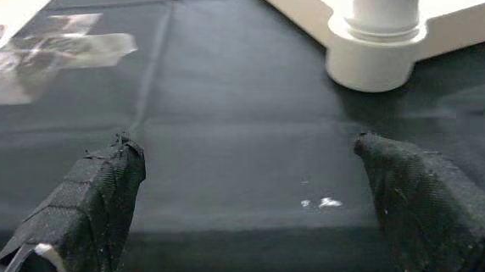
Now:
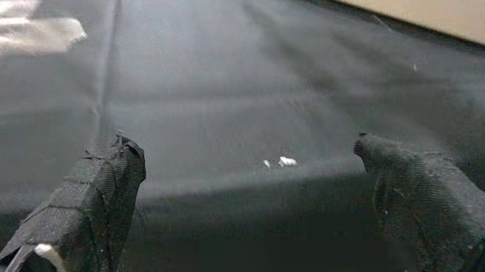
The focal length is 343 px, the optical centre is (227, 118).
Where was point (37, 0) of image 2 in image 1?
[98, 15]
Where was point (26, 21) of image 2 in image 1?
[85, 36]
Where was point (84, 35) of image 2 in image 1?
[134, 50]
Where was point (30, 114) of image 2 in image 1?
[74, 130]
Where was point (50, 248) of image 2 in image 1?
on the gripper
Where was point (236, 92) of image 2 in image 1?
[280, 117]
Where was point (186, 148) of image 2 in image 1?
[220, 177]
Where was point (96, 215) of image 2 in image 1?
on the gripper
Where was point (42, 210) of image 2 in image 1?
on the gripper
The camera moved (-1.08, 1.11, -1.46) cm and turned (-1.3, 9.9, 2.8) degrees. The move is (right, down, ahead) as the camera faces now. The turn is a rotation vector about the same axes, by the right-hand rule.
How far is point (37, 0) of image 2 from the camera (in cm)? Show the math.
Match in image 1: (98, 15)
Lens distortion: small
Without the rotation = (98, 15) rotated by (1.3, -9.9, -2.8) degrees = (18, 6)
Parallax in x = 18 − 37 = -19 px
Pixels from centre = 18 − 227 = -209 px
Depth = (focal length × move right − pixels from centre × move ahead) / parallax = (343 × (-1.08) − (-209) × (-1.46)) / (-19) = (-370.44 − 305.14) / (-19) = -675.58 / (-19) = 35.6 cm
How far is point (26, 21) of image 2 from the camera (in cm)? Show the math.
Match in image 1: (85, 36)
Lens distortion: small
Without the rotation = (85, 36) rotated by (1.3, -9.9, -2.8) degrees = (4, 29)
Parallax in x = 4 − 26 = -22 px
Pixels from centre = 4 − 227 = -223 px
Depth = (focal length × move right − pixels from centre × move ahead) / parallax = (343 × (-1.08) − (-223) × (-1.46)) / (-22) = (-370.44 − 325.58) / (-22) = -696.02 / (-22) = 31.6 cm
